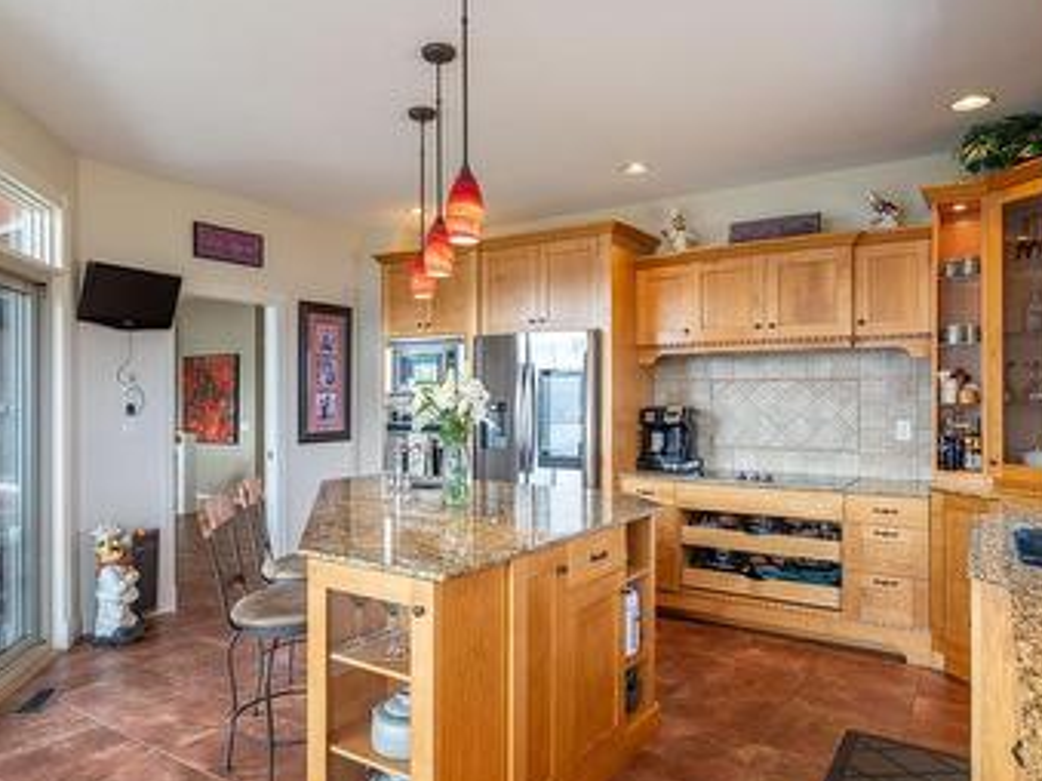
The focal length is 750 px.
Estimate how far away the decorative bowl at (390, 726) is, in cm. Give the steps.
Edge pixels: (397, 691), (397, 761)
Physical size: about 19.0 cm
Size in pixels = 761 - 691 = 70 px
Depth = focal length * physical size / size in pixels = 750 * 19.0 / 70 = 203.6 cm
